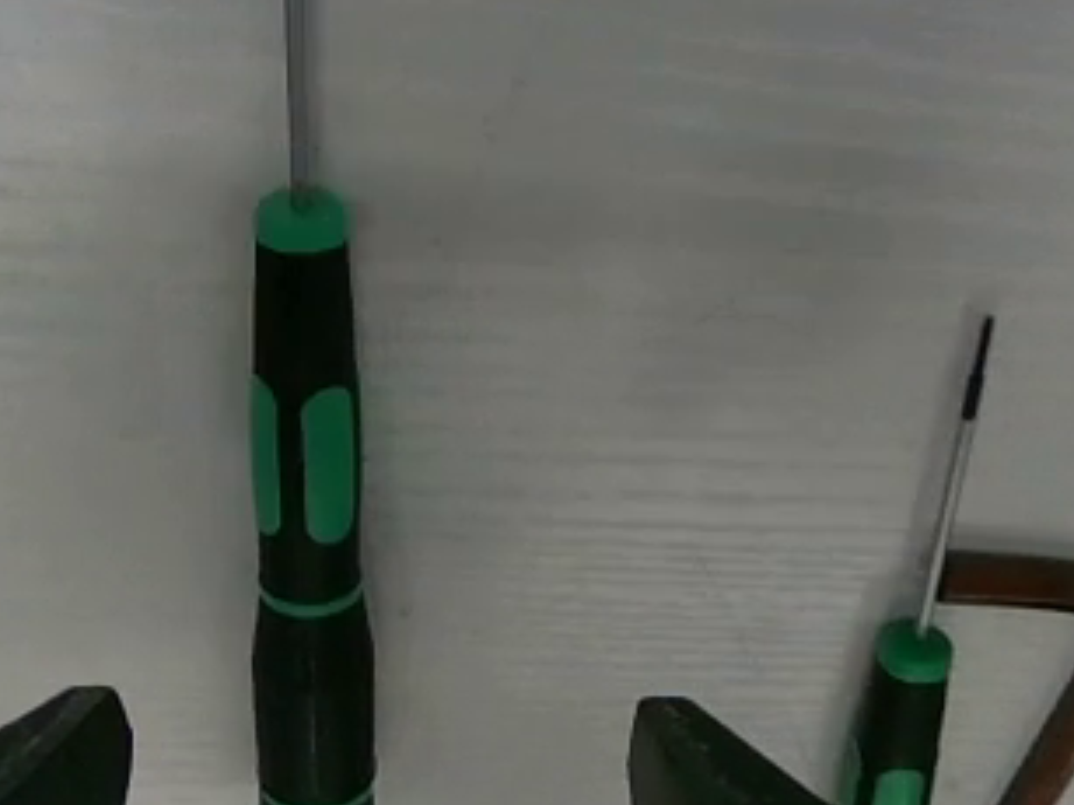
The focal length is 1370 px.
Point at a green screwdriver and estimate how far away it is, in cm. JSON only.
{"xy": [886, 778], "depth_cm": 19.8}
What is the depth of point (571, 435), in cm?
16.9
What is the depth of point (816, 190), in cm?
14.9
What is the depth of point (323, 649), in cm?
17.3
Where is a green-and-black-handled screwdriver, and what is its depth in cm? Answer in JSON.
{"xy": [313, 628], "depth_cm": 17.1}
